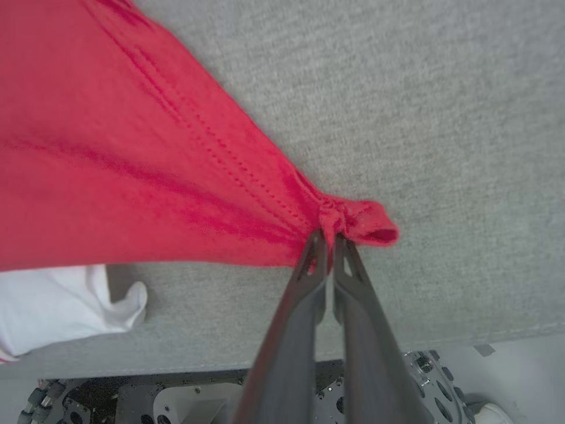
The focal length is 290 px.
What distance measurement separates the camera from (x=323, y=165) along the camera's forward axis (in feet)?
0.345

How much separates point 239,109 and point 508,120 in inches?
3.62

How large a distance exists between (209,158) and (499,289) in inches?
4.71

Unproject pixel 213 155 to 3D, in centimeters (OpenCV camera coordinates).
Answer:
(-2.5, -2.1, 11.0)

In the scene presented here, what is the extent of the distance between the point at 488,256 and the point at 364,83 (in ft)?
0.252

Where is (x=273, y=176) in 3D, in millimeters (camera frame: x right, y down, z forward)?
(-3, -13, 107)

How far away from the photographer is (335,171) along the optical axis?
10.5 centimetres

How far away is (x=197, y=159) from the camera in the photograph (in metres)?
0.112

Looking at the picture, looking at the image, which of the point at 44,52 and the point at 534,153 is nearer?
the point at 534,153

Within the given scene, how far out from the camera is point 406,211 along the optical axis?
102 millimetres

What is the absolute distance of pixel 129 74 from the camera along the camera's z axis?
0.362 feet

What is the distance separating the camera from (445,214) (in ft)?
0.322

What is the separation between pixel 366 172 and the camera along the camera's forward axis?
102mm

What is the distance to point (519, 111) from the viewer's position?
0.085 meters

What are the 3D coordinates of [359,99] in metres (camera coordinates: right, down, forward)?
(0.026, -0.039, 0.097)

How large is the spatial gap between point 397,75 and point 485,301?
9.0 cm

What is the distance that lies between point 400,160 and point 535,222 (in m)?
0.053

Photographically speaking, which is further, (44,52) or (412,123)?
(44,52)

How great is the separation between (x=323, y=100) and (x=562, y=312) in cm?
12.1

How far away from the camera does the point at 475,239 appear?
3.84 inches
